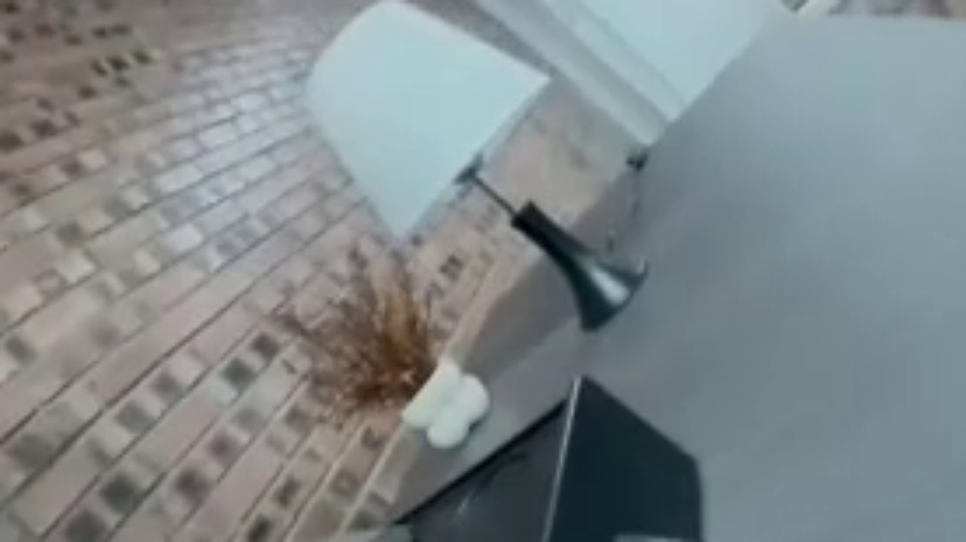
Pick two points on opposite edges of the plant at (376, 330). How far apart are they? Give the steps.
Real size ≈ 18.4 cm
Edge pixels: (309, 389), (423, 291)
Size in the image = √((423 - 309)² + (389 - 291)²) = 150 px
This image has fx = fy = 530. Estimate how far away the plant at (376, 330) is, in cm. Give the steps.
Distance from the camera = focal length · real size / size in the image = 530 · 18.4 / 150 = 65.0 cm
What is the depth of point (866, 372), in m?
0.201
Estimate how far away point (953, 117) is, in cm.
24.2
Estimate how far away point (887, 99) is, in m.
0.318
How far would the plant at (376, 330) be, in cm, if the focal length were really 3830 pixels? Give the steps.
Distance from the camera = focal length · real size / size in the image = 3830 · 18.4 / 150 = 469.8 cm
